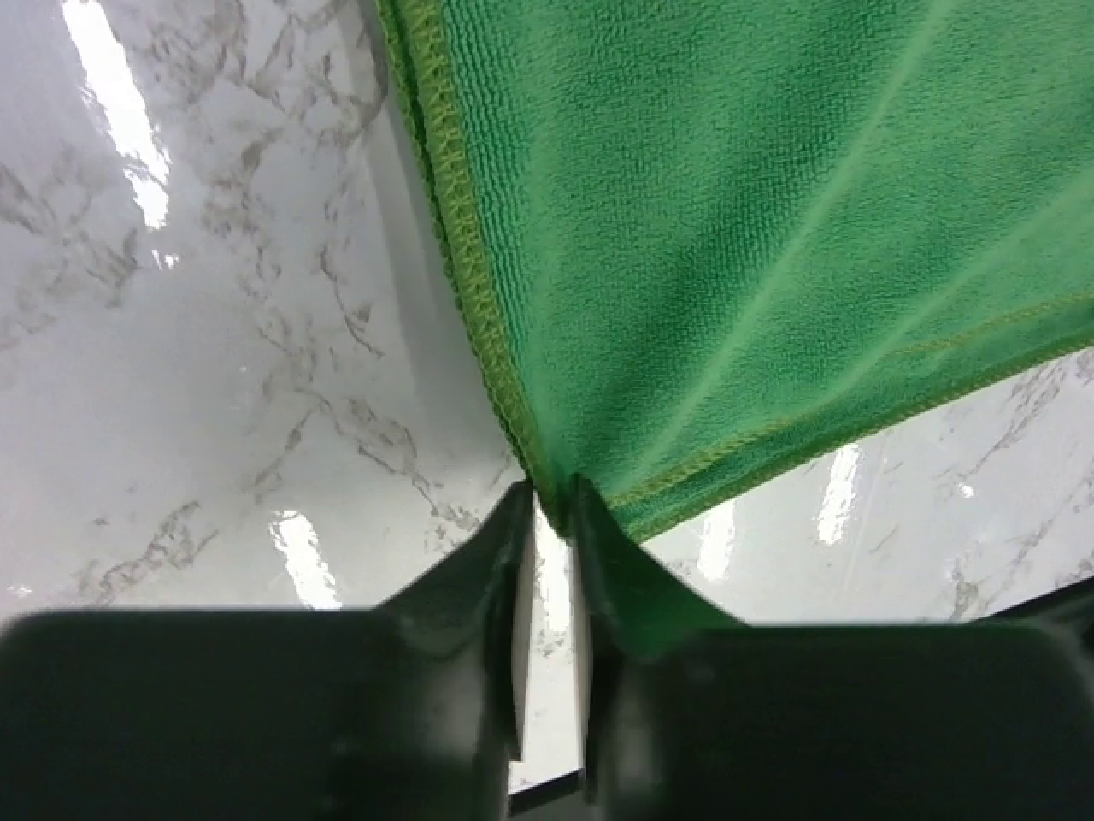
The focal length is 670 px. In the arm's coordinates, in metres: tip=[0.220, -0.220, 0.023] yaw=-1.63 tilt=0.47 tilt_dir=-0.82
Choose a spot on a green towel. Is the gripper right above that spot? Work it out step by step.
Green towel: pixel (746, 231)
Spot straight below the gripper: (549, 496)
Error right in the image ≈ 0.042 m
Error up in the image ≈ 0.056 m
Image right, in the arm's axes = (cos(yaw), sin(yaw)) = (cos(-1.63), sin(-1.63)) = (-0.059, -0.998)
Image up, in the arm's axes = (-sin(yaw), cos(yaw)) = (0.998, -0.059)
Move = error right × image right + error up × image up = 0.042 × (-0.059, -0.998) + 0.056 × (0.998, -0.059) = (0.053, -0.045) m
Goal = tip + move = (0.220, -0.220) + (0.053, -0.045) = (0.273, -0.265) m
Distance to move = √(0.053² + (-0.045)²) = 0.070 m
Lined up (within 0.02 m)? 0.070 ≥ 0.02, so no
